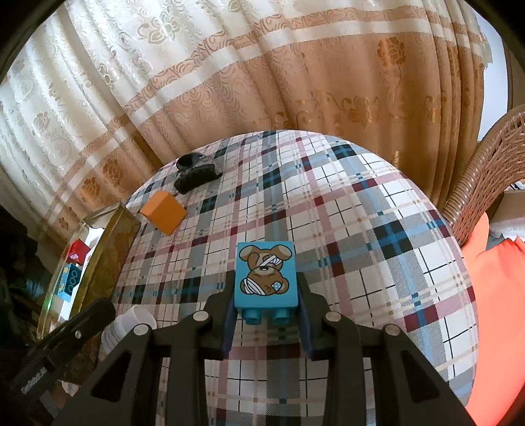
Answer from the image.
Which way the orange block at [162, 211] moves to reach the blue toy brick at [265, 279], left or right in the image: right.
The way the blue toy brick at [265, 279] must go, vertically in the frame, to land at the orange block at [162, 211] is up.
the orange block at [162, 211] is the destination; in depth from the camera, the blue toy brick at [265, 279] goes farther
